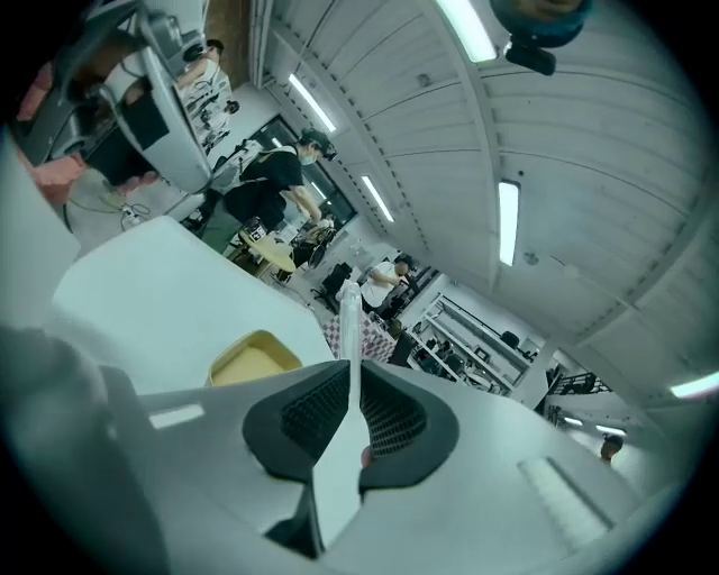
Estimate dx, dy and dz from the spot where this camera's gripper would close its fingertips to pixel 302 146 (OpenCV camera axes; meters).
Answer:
(-0.405, -1.072, 0.929)

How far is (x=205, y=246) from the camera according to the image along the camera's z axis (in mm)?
374

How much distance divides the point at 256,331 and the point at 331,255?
4.665m

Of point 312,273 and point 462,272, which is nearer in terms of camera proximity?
point 462,272

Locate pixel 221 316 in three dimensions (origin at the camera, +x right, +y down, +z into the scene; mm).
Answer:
(-276, 67, 288)

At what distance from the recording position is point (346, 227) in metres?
4.769

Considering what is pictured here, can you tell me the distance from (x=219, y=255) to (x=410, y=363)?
10.512 feet

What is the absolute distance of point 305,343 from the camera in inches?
18.60

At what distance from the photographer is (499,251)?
207.0 centimetres

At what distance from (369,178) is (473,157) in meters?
2.005

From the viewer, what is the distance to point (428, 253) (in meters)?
4.461

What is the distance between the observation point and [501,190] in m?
1.193

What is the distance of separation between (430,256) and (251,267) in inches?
167.19

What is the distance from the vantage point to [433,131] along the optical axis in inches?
61.66

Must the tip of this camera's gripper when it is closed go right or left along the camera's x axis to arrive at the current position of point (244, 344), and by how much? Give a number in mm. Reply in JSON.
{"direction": "left", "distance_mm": 180}

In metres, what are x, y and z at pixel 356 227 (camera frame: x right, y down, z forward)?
(-0.045, -1.648, 4.879)

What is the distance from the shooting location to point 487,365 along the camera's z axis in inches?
84.34

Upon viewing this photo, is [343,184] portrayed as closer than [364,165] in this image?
No

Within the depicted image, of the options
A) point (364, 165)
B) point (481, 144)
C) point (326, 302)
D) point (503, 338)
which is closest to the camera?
point (481, 144)

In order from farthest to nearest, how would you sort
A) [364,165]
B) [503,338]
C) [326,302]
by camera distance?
[326,302]
[364,165]
[503,338]

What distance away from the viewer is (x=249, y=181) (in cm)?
90.3

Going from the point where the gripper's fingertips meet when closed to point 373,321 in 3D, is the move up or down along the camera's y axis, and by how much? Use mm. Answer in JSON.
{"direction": "down", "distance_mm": 461}

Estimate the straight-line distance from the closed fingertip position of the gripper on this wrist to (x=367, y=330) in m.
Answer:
1.857

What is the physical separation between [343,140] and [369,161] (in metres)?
0.768

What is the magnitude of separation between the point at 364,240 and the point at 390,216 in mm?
1550

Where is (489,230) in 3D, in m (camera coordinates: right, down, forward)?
(1.997, -0.802, 2.166)

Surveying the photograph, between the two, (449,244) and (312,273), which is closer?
(449,244)
